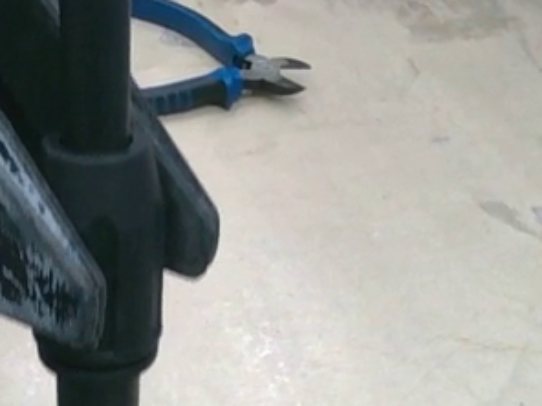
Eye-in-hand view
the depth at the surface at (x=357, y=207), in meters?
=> Maybe 0.478 meters.
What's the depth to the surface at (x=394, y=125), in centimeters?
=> 53.0 centimeters or so.
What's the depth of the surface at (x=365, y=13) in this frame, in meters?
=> Roughly 0.608 meters from the viewpoint.
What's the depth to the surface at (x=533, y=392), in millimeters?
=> Maybe 408 millimeters.
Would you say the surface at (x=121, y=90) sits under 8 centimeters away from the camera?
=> Nope
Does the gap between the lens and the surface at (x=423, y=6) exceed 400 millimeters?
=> Yep
